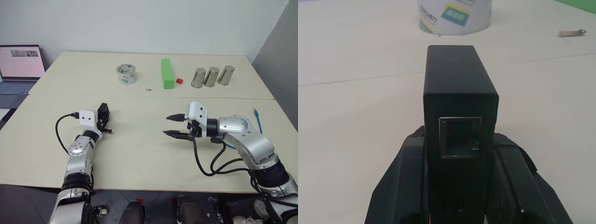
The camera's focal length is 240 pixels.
Q: camera to the point at (451, 102) distance pls
Measure in metres. Use a full sentence.
A: The z-distance from the camera to the point at (451, 102) is 0.07 metres.
Q: Quick one: depth of the black box near (458, 99)? Measure in metres. Use a full sentence.
A: As far as I can tell, the black box near (458, 99) is 0.07 metres from the camera.
Q: Give me the range from the camera to the point at (448, 167). Measure in metres. Use a full sentence.
A: The point at (448, 167) has a depth from the camera of 0.07 metres.
Q: How far away does the point at (459, 162) sit from the point where this was shot? Measure in metres. Use a full sentence.
A: The image puts the point at (459, 162) at a depth of 0.07 metres.
Q: I want to know how far the point at (489, 38) is from the camera. Measure in metres. Use a full sentence.
A: The point at (489, 38) sits 0.27 metres from the camera.
Q: From where this photo was taken, how far away is the point at (440, 14)? Measure in metres. Use a full sentence.
A: The image puts the point at (440, 14) at a depth of 0.28 metres.
Q: Measure the straight-line distance from the black box near (458, 99) to the point at (542, 195). Measure in metres. Use a full sentence.
A: distance from the black box near (458, 99) to the point at (542, 195) is roughly 0.03 metres
Q: The point at (542, 195) and the point at (445, 57): which is further from the camera? Use a full sentence.
A: Between the point at (542, 195) and the point at (445, 57), the more distant from the lens is the point at (445, 57).
